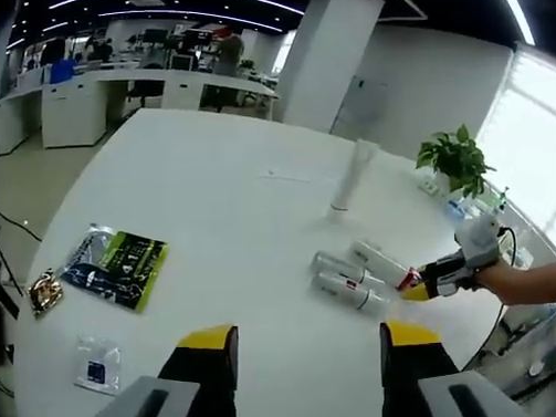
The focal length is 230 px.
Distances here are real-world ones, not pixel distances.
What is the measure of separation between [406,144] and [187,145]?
109.65 inches

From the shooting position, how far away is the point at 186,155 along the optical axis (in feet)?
1.88

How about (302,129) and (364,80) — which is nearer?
(302,129)

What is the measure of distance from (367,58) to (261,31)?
11.300 ft

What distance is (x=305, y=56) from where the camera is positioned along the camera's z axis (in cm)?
229.2

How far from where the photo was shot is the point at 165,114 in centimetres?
83.2

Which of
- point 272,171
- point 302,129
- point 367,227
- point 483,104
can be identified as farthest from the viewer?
point 483,104

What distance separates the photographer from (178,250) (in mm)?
319

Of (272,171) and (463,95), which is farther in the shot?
(463,95)

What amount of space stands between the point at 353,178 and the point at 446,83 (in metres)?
2.77

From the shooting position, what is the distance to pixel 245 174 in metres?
0.57

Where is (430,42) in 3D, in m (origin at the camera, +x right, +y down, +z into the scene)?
(1.912, -2.276, 2.018)

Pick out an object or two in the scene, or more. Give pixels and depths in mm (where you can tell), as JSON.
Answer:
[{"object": "green-and-black packet", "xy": [116, 266], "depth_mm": 256}, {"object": "clear sachet", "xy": [95, 365]}, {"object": "small brown wrapper", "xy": [41, 294]}, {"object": "potted plant", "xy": [455, 168], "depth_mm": 790}, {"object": "upright tube", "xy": [352, 176], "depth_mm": 434}]

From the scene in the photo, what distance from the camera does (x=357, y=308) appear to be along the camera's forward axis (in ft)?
1.01

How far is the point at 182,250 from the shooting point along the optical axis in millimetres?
323

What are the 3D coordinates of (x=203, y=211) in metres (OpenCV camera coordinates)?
(-0.134, 0.005, 0.407)

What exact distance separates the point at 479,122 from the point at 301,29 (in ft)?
7.97

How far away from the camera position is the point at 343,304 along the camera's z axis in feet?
1.02
